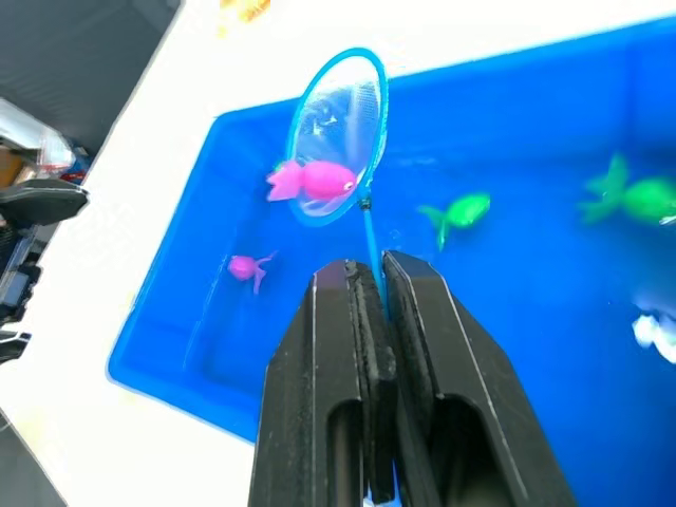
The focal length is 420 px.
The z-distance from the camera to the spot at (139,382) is 9 inches.
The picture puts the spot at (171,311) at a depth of 11 inches.
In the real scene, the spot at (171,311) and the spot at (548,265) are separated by 9 inches, point to point.
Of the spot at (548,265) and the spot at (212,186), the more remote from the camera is the spot at (212,186).
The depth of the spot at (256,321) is 11 inches.
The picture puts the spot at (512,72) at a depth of 7 inches.
